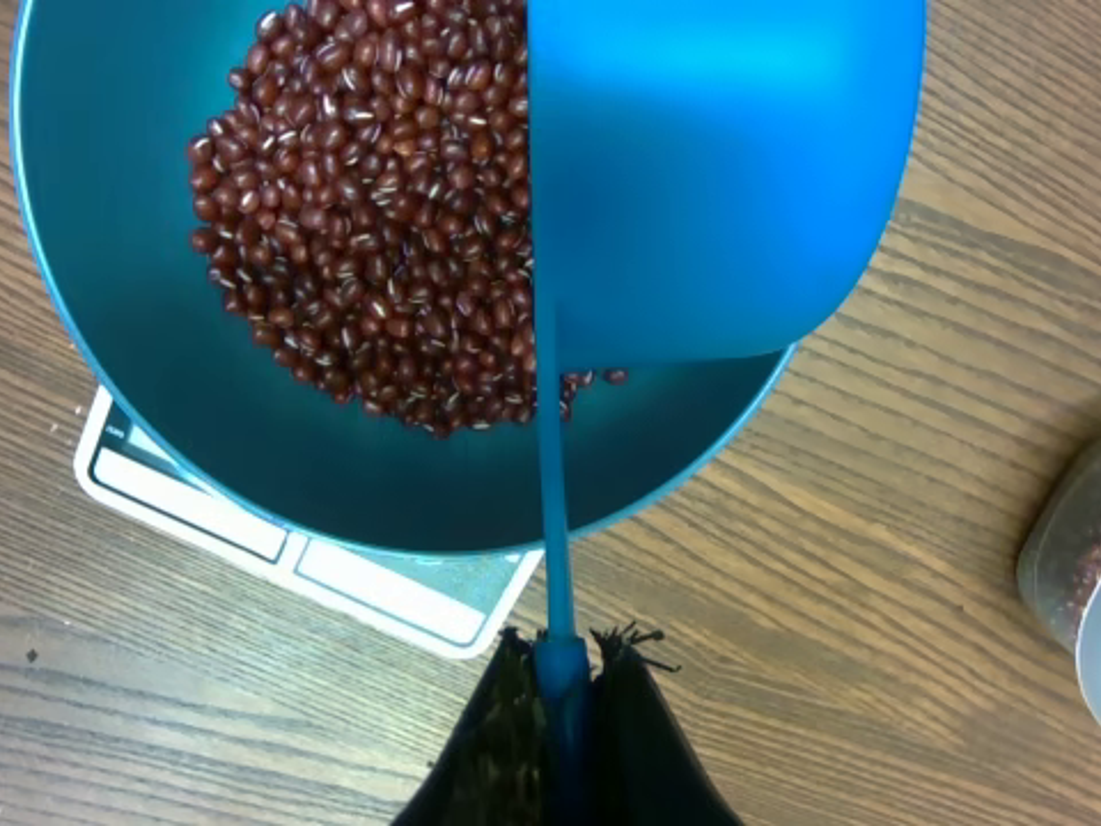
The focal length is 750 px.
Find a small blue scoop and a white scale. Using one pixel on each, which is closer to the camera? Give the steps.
Small blue scoop: at (725, 106), depth: about 8.1 cm
White scale: at (436, 599), depth: about 26.0 cm
Depths: 8.1 < 26.0
Closer to the camera: small blue scoop
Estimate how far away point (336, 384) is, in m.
0.203
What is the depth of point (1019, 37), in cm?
25.3
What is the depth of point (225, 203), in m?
0.191
